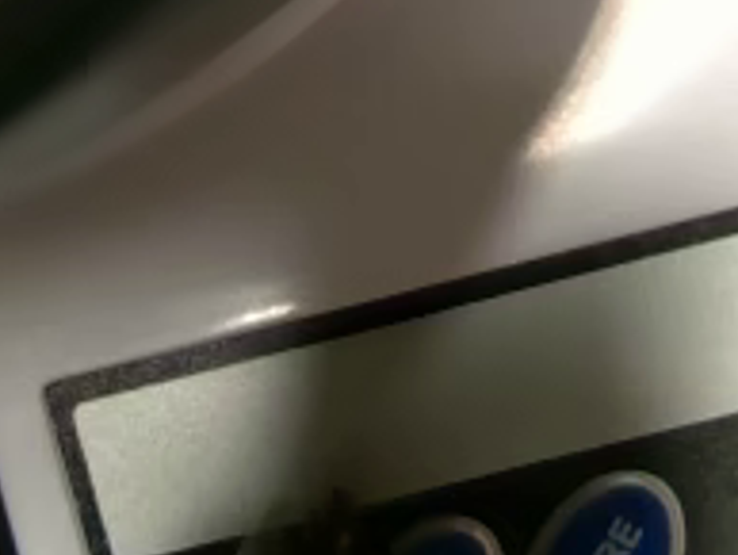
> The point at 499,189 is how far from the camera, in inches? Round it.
About 4 inches from the camera.
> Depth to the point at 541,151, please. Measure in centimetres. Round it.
About 10 centimetres.
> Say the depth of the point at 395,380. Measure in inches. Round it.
Maybe 4 inches.
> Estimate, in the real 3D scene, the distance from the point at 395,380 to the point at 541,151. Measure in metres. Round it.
Straight line: 0.02 metres.
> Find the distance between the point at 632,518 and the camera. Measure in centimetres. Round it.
Somewhere near 10 centimetres.
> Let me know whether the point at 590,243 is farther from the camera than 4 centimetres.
yep
